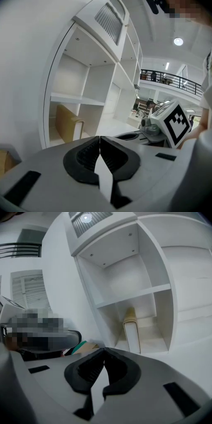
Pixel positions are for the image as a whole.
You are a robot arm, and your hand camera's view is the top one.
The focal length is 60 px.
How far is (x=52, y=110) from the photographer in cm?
31.5

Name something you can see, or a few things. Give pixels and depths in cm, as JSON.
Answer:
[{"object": "book", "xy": [68, 122], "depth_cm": 24.2}]

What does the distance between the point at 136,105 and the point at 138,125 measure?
4.422 metres

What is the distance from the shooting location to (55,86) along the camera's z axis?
11.57 inches

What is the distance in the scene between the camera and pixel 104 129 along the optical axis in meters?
0.576

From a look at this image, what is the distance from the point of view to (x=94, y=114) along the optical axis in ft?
1.250

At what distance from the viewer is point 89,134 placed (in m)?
0.399

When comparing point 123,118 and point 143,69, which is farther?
point 143,69

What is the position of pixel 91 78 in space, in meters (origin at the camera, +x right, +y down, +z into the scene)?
(-0.096, -0.197, 0.414)

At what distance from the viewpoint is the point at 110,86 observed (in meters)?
0.337

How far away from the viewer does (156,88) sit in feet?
11.019

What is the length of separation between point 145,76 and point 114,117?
15.502 ft

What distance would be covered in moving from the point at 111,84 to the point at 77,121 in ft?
0.833

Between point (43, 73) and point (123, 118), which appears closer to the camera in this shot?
point (43, 73)

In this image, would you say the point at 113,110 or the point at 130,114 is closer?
the point at 113,110

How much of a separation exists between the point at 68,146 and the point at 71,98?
0.158 meters

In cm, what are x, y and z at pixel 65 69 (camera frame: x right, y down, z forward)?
(-24.5, -22.6, 31.1)

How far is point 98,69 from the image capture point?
0.382 meters
